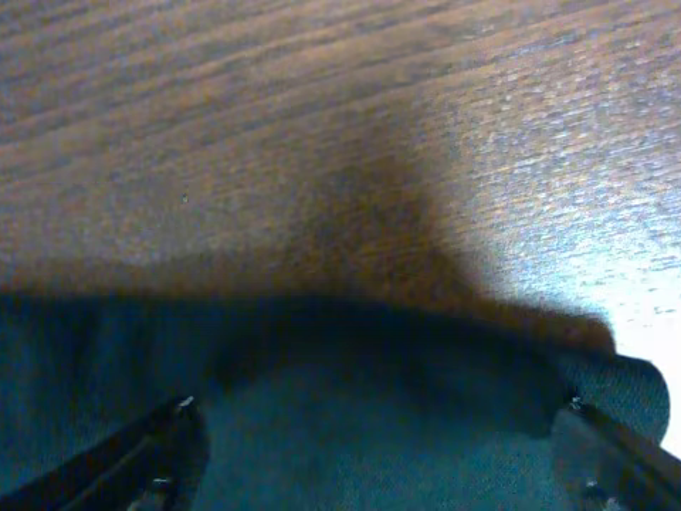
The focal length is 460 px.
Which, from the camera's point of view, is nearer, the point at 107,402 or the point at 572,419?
the point at 572,419

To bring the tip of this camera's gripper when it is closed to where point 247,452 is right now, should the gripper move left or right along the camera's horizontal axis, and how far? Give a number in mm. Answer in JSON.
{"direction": "left", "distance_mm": 29}

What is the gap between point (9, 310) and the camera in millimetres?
117

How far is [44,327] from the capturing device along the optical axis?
11.5 centimetres

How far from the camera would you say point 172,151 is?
0.108 metres

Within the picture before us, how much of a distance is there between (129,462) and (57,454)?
6.5 cm

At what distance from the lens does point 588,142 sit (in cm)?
9.5

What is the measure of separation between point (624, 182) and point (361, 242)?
0.195ft

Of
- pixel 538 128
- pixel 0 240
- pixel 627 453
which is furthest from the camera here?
pixel 0 240

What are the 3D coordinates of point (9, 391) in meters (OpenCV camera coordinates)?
(-0.081, 0.033, 0.119)

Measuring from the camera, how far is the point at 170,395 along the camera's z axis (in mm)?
114

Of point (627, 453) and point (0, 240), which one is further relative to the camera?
point (0, 240)

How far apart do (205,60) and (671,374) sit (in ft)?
0.422

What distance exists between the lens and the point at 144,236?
113 millimetres

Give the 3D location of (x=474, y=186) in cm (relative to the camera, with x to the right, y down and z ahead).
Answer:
(3.0, -1.5, 10.0)

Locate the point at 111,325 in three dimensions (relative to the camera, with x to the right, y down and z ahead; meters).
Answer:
(-0.054, 0.017, 0.113)

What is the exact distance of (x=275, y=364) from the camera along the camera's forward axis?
0.354ft

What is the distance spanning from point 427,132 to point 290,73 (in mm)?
33

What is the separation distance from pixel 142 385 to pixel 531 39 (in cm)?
11.8

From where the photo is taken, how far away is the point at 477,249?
0.336 feet

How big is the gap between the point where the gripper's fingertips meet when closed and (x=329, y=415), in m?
0.016

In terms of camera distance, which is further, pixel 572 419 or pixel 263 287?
pixel 263 287

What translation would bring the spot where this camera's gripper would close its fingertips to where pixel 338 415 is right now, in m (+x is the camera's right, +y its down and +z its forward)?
(-0.008, 0.002, 0.012)

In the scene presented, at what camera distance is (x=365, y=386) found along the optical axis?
10.5cm

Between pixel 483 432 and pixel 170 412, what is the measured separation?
0.216ft

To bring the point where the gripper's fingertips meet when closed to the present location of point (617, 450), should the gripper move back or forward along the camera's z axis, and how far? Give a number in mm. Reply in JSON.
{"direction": "back", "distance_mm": 27}

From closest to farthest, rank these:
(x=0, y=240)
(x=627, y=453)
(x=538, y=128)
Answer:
(x=627, y=453) → (x=538, y=128) → (x=0, y=240)
